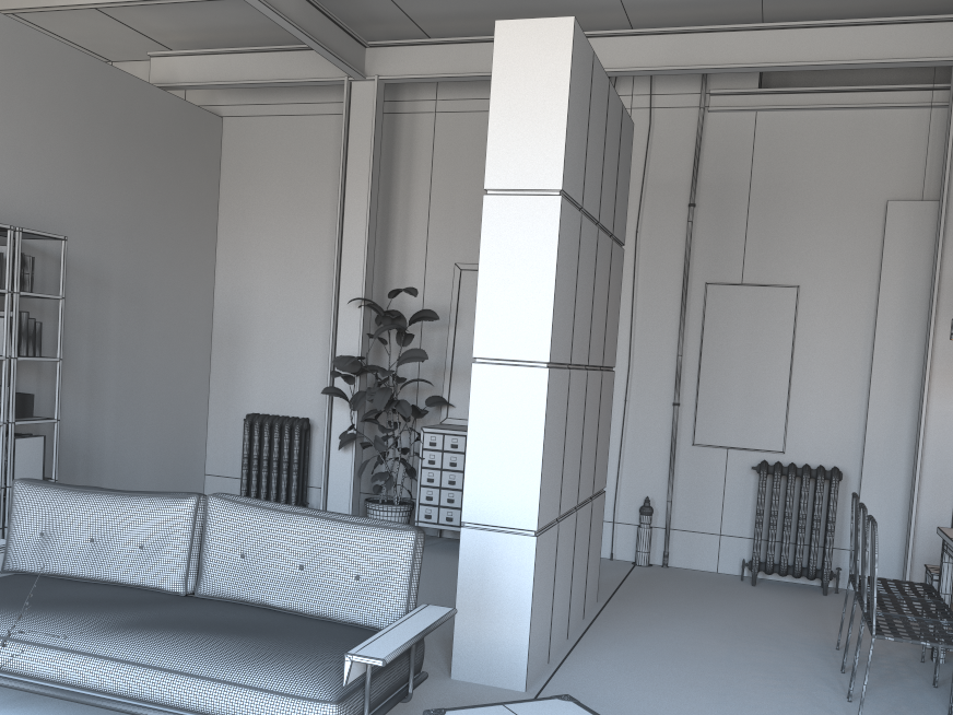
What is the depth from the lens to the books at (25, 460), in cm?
655.8
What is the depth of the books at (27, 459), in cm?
654.2
